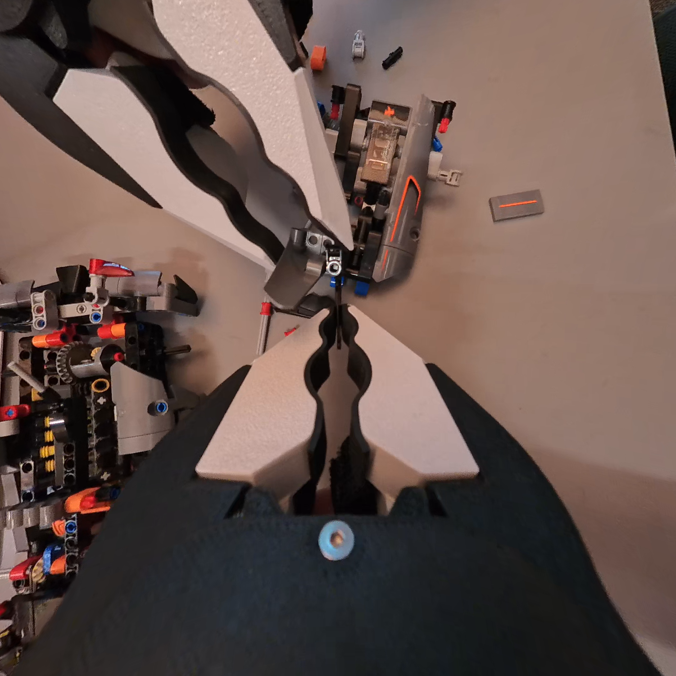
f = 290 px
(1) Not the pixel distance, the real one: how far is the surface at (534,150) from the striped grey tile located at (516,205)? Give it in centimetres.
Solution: 4.3 cm
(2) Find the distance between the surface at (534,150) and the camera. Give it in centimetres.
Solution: 19.5 cm
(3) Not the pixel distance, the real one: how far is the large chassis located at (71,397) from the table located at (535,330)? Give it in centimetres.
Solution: 28.3 cm
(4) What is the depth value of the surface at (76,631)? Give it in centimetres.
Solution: 4.3 cm
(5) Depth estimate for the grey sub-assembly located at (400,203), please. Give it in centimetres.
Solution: 16.0 cm
